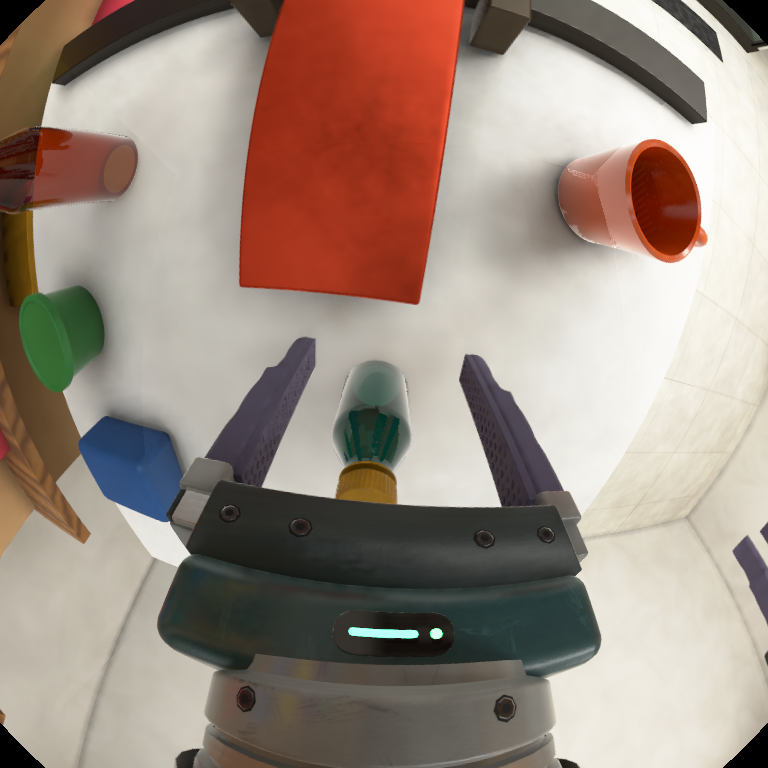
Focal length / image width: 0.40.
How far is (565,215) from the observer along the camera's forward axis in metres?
0.155

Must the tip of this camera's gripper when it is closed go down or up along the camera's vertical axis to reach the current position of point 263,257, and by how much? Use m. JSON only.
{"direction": "up", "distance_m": 0.046}

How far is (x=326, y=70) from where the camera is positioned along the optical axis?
85 millimetres

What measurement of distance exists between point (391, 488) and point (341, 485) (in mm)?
22

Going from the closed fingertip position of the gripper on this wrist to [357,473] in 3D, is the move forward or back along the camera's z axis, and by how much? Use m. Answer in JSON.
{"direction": "back", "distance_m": 0.038}

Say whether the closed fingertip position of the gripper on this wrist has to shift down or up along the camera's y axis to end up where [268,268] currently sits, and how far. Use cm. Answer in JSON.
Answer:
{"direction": "up", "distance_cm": 4.1}

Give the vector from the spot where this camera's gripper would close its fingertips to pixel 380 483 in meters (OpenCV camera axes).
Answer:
(-0.005, 0.056, -0.041)

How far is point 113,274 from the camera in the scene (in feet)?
0.591

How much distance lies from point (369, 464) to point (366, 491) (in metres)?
0.015

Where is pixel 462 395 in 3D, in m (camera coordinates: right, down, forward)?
(0.059, 0.009, 0.229)

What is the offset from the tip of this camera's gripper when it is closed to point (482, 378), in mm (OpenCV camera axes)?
(43, 11, -27)

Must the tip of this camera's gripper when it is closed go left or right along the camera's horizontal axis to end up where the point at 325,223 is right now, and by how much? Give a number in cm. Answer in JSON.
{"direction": "left", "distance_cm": 2.9}

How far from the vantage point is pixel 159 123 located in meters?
0.125

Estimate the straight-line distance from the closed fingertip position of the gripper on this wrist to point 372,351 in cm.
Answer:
4.8

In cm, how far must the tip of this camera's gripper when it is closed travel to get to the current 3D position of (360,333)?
4.8

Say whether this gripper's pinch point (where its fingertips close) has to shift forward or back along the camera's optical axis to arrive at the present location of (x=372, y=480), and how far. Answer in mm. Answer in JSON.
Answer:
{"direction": "back", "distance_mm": 41}

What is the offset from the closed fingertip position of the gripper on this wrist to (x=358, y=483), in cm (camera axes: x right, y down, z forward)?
(-1.4, 5.5, -4.3)

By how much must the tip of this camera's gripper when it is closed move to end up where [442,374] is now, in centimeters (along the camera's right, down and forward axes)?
(3.9, 0.7, 5.3)

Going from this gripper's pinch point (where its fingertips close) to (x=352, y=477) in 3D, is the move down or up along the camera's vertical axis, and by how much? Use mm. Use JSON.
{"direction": "down", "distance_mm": 54}

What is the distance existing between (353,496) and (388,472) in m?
0.021
